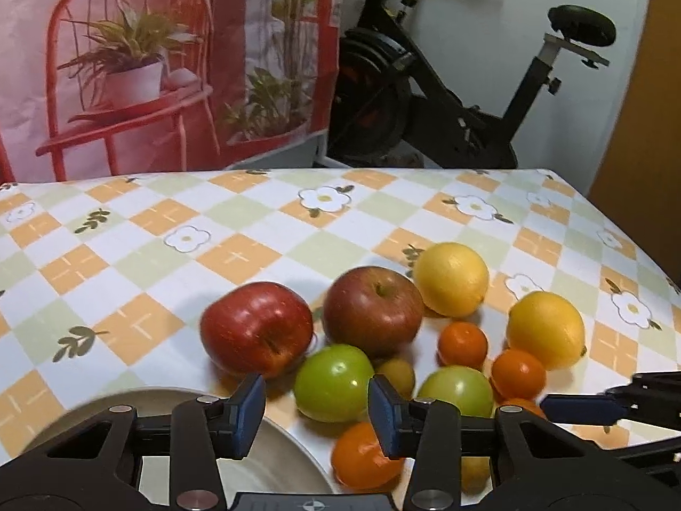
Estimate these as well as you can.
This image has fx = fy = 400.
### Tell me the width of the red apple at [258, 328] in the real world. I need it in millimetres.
65 mm

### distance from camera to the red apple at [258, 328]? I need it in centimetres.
22.5 cm

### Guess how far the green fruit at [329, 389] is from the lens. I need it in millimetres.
215 mm

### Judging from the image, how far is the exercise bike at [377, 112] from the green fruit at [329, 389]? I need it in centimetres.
128.2 cm

